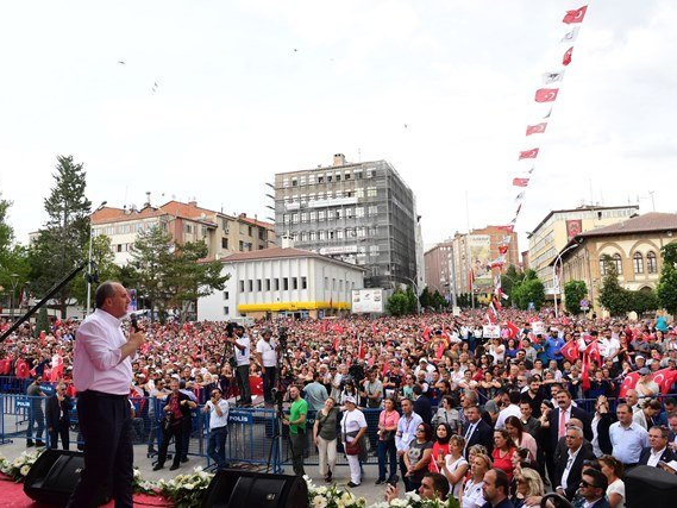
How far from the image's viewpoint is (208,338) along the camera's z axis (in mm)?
27714

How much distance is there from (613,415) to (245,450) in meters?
6.84

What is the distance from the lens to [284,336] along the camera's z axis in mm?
10783

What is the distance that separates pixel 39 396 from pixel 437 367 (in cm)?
936

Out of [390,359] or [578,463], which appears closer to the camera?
[578,463]

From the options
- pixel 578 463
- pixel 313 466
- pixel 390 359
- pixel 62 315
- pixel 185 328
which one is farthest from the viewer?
pixel 62 315

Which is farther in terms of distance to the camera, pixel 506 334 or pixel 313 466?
pixel 506 334

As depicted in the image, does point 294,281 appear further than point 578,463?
Yes

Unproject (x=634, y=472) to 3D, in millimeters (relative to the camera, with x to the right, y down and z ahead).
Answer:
(3005, 2223, 5626)

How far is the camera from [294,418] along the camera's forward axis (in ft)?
32.9

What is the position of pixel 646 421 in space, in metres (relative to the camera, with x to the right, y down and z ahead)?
(4.69, 2.56, 8.45)

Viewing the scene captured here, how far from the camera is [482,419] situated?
8348mm

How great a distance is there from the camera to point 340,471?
35.4 ft

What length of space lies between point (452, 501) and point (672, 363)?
9472 mm

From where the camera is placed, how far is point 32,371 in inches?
690

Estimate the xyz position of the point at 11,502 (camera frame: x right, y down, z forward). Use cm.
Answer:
(-289, 219, 486)

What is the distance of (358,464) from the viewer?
9783 mm

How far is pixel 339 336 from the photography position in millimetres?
25266

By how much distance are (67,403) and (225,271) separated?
173ft

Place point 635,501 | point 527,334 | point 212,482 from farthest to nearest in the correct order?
point 527,334 → point 635,501 → point 212,482

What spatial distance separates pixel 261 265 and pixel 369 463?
54.3 m

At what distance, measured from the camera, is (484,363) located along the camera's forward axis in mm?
13277

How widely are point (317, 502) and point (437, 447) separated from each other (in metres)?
3.56
